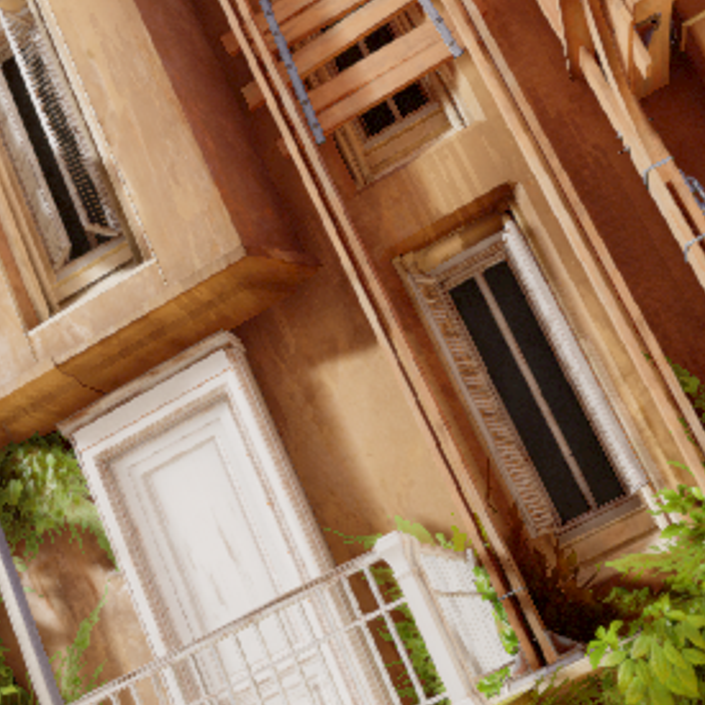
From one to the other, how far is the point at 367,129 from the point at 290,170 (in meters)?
0.87

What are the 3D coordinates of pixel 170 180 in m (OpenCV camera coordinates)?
(-1.39, -1.29, 7.32)

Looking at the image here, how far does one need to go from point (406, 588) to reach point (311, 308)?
11.1 feet

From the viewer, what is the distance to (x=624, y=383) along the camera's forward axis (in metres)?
6.08

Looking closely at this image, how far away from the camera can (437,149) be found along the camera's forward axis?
7182 millimetres

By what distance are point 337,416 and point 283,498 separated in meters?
0.81

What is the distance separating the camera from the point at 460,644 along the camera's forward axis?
459 centimetres

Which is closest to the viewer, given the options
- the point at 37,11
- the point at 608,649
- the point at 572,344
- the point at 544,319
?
the point at 608,649

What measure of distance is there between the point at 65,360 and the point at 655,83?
5.12 metres

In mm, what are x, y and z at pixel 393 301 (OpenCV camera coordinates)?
(376, -370, 6940)

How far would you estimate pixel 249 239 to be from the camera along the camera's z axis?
701 centimetres

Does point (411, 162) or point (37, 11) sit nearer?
point (411, 162)

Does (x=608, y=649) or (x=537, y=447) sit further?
(x=537, y=447)

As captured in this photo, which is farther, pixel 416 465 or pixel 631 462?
pixel 416 465

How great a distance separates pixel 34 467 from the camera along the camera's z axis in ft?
24.9

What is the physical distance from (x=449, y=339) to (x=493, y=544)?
178 centimetres

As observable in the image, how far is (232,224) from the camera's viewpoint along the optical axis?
7.00 m

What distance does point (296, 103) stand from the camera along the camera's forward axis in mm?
7627

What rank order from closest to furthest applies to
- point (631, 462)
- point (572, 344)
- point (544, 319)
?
point (631, 462)
point (572, 344)
point (544, 319)

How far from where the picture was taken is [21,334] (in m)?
7.43

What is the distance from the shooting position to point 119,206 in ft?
25.0

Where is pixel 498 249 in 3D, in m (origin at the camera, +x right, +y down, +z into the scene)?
(1.27, -0.82, 7.10)

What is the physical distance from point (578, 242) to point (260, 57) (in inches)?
136
